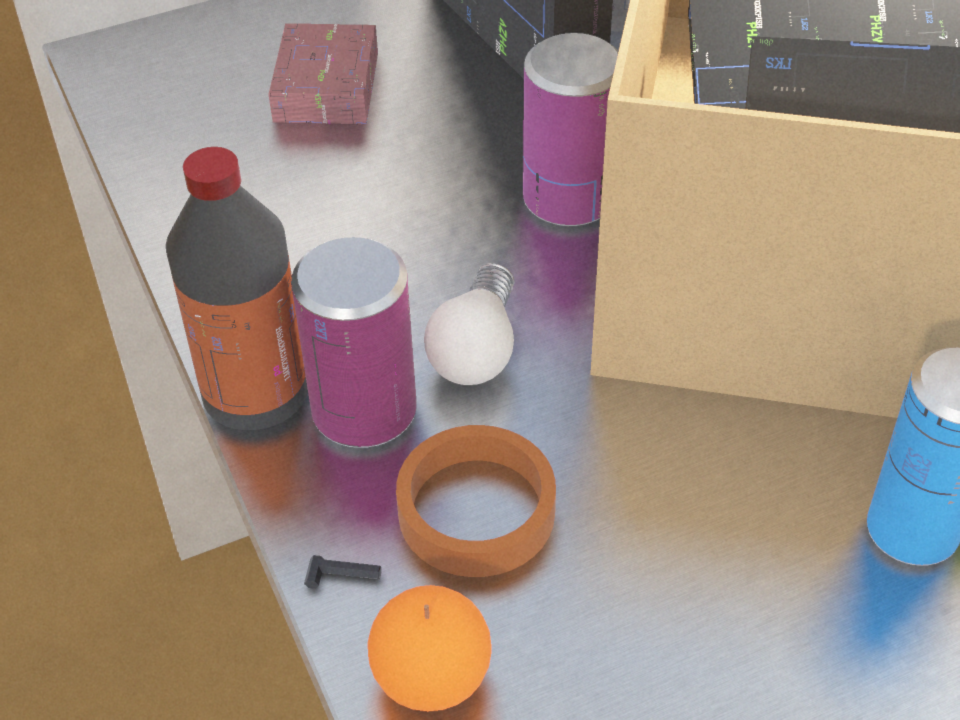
How do the bottle located at <236, 297> and the box located at <324, 74> compare, which is closer to the camera? -> Closer: the bottle
Work out how far the bottle located at <236, 297> is from the can located at <356, 340>. (Unit: inches) -> Roughly 2.8 in.
Is the hex key located at <338, 569> nearer to the camera than the surface at <525, 335>, or the other way round? -> The hex key located at <338, 569> is closer to the camera.
how far away is the can located at <356, 340> from the camera in this shot
(Unit: inches) -> 32.1 in or so.
